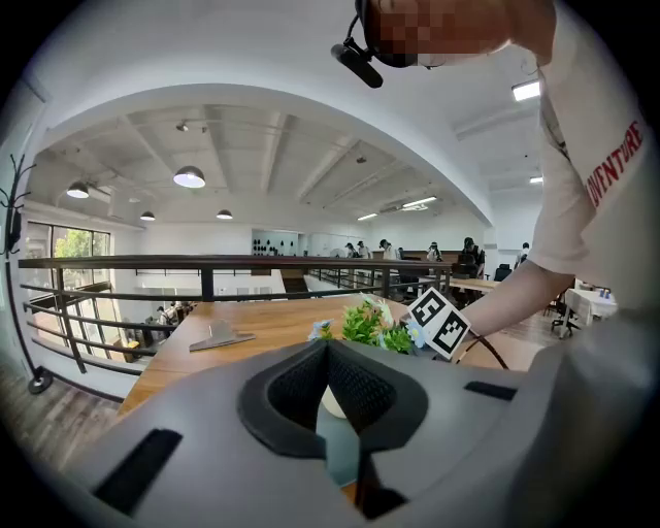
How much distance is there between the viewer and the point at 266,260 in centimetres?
83.5

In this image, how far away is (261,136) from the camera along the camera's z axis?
2898 mm

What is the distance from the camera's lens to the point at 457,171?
6.306 ft

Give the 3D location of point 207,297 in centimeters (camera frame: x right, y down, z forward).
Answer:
(-63.4, 17.3, 70.2)

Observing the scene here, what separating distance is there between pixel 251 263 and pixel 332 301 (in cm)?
48.8

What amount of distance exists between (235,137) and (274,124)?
3.751 ft

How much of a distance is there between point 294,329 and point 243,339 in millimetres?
167

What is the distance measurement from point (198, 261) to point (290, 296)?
559mm

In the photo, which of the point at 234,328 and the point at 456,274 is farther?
the point at 456,274

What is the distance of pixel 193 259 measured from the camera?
26.13 inches

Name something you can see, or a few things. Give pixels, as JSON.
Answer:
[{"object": "pot", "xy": [333, 402]}]

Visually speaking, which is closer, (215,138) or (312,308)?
(312,308)

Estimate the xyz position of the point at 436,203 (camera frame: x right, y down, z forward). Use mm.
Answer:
(4176, -2343, 4995)

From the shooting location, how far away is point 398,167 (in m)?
3.613

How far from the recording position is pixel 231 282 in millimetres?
6134

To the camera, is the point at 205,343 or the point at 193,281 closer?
the point at 205,343

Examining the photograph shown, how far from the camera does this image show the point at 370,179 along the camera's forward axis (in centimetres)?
447.2

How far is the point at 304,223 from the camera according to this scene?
6.542m
